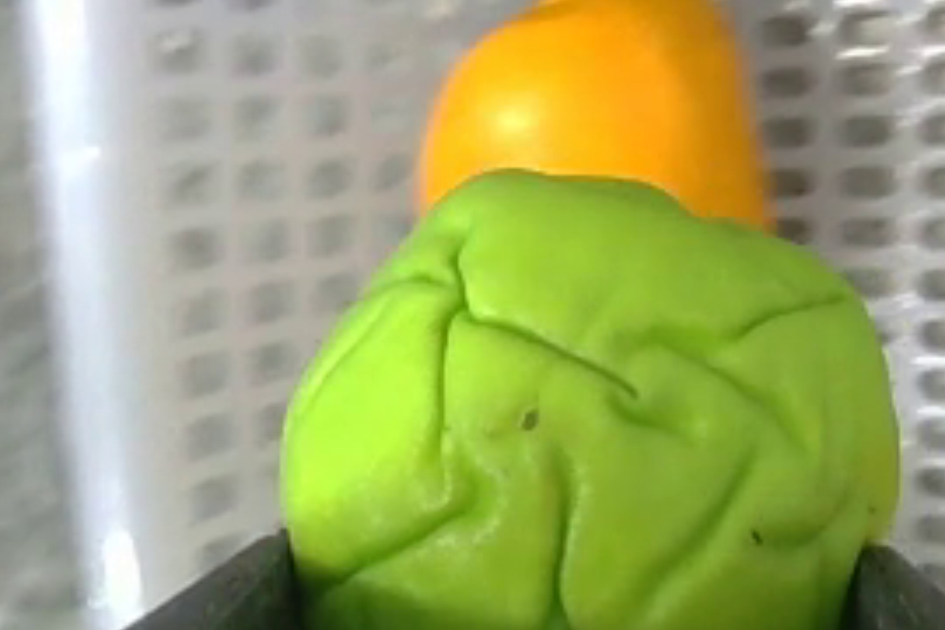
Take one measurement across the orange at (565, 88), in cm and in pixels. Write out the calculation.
Physical size ≈ 5.0 cm
Endpoints: (448, 82), (752, 98)
Apparent size = √((752 - 448)² + (98 - 82)²) = 304 px
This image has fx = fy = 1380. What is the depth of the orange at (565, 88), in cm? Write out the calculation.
Distance from the camera = focal length × physical size / apparent size = 1380 × 5.0 / 304 = 22.7 cm
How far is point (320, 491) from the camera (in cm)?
13.3
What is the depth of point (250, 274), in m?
0.224
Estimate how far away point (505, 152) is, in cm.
21.9
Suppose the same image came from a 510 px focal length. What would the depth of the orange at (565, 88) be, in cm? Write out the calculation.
Distance from the camera = focal length × physical size / apparent size = 510 × 5.0 / 304 = 8.4 cm
